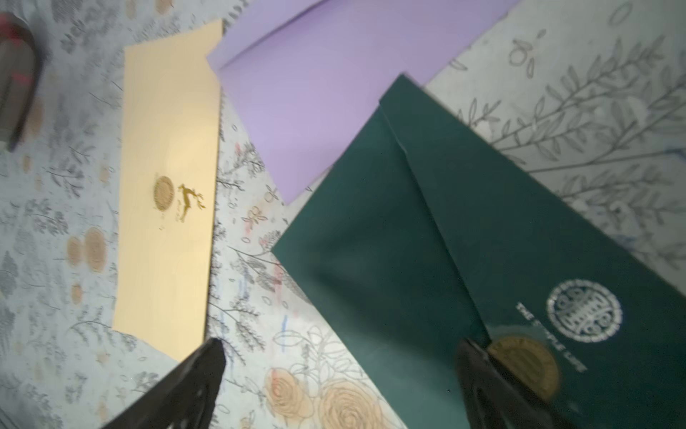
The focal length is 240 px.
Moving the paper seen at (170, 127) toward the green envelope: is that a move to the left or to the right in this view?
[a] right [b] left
[a] right
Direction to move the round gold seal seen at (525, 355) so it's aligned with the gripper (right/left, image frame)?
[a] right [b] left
[b] left
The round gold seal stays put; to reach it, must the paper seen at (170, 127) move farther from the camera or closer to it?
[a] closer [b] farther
[a] closer
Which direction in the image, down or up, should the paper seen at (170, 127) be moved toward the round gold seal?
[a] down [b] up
[a] down
